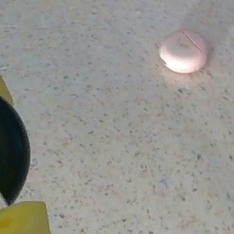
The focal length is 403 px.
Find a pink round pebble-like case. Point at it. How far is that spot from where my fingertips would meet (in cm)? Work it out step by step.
Where the fingertips would meet: pixel (149, 221), depth: about 9.3 cm
Pink round pebble-like case: pixel (183, 52), depth: about 38.8 cm
Ahead = object depth - fingertip depth = 38.8 - 9.3 = 29.5 cm
Right of the fingertips: about 3.7 cm
Down from the fingertips: about -5.3 cm
Total distance = sqrt(ahead^2 + right^2 + down^2) = sqrt(29.5^2 + 3.7^2 + (-5.3)^2) = 30.2 cm
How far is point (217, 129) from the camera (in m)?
0.352
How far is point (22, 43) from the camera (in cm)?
44.1
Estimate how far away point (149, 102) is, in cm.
37.7
